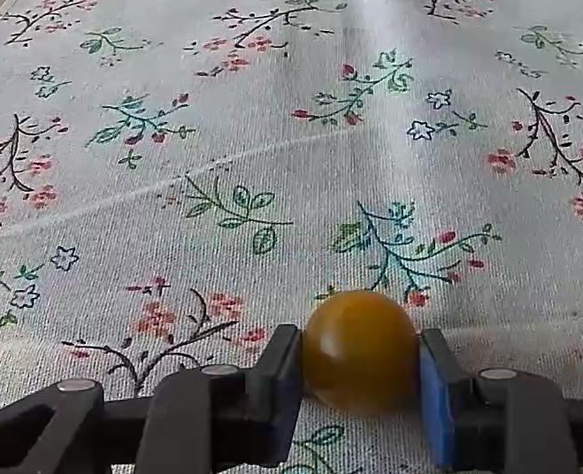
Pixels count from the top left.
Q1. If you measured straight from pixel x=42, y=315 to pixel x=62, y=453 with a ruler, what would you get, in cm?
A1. 10.8 centimeters

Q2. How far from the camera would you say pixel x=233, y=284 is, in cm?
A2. Maybe 18.5 centimeters.

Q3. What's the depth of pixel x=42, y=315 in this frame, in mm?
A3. Depth: 179 millimeters.

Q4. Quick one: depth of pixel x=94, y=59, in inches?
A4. Close to 10.4 inches.

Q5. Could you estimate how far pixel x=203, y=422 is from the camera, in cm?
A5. Roughly 8.9 centimeters.

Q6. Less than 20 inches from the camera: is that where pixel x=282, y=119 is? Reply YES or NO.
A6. YES

